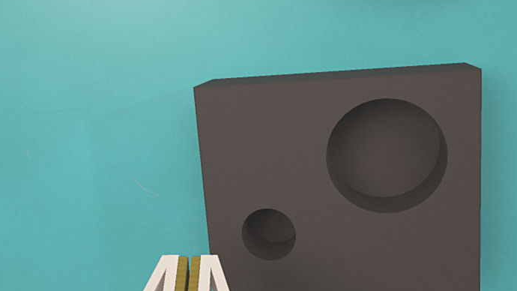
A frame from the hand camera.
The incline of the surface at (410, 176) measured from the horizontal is 0 deg.
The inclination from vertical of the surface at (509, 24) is 90 deg.
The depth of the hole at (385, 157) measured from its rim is 0.6in.
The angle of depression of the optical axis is 74 deg.
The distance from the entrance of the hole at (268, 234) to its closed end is 0.6in.
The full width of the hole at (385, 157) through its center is 1.3in.
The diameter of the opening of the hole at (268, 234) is 0.7in.
